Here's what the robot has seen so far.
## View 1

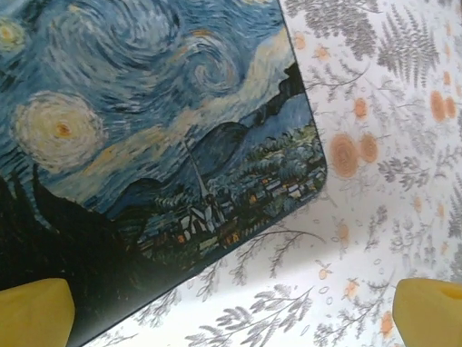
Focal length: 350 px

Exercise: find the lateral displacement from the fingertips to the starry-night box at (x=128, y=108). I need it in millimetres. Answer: left: 38
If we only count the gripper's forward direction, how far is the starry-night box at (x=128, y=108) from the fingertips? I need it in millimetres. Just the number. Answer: 41
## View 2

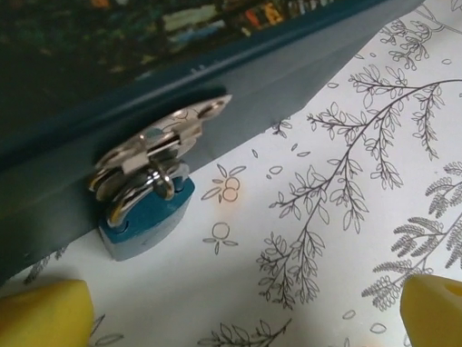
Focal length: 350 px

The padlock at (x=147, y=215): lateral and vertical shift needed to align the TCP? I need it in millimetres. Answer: left: 24 / up: 24
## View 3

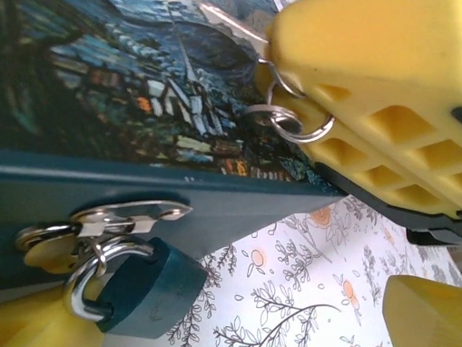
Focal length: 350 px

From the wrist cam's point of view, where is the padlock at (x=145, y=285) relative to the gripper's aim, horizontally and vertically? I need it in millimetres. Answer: left: 23 / up: 11
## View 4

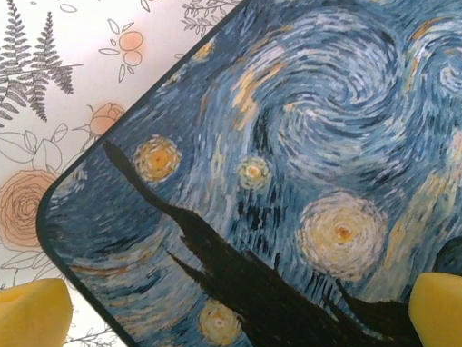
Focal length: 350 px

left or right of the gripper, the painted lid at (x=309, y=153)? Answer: right
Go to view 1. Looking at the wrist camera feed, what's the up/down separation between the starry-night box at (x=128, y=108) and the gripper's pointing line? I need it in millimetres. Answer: up: 38
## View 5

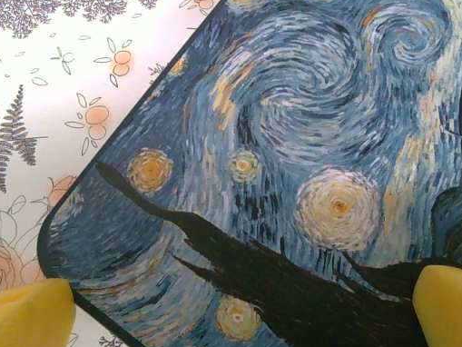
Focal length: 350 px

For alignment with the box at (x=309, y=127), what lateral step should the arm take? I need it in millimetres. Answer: right: 21
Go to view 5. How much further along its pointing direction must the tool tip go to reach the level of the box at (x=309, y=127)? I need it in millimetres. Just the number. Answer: 40
